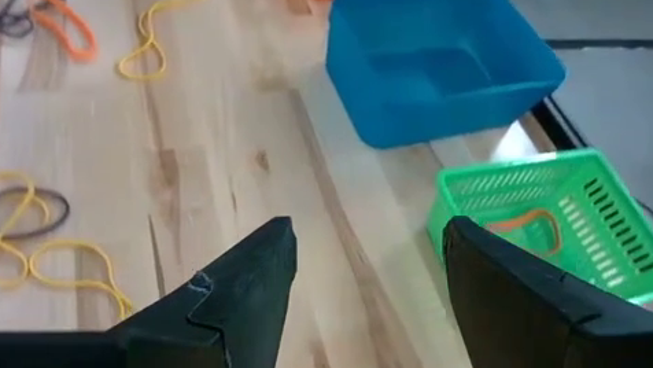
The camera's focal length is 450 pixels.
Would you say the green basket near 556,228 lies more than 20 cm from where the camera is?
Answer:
Yep.
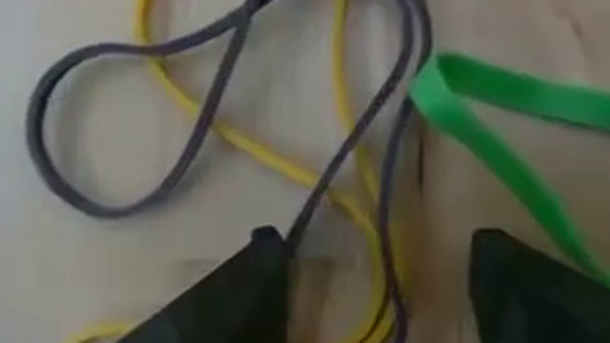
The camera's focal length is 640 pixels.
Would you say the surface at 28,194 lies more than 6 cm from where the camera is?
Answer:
Yep.
